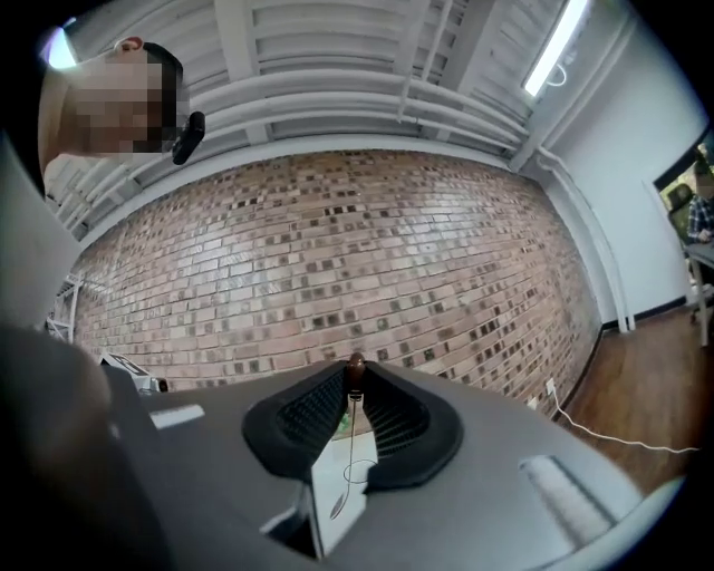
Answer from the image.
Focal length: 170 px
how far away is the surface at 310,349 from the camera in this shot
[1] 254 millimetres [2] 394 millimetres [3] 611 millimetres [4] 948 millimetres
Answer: 3
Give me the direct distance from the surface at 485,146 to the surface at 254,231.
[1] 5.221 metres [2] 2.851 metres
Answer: 2
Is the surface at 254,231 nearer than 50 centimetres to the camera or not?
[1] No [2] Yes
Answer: 1
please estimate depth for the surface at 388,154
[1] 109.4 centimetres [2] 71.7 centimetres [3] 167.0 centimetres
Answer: 1
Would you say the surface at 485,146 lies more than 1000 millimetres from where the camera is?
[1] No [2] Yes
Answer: 2
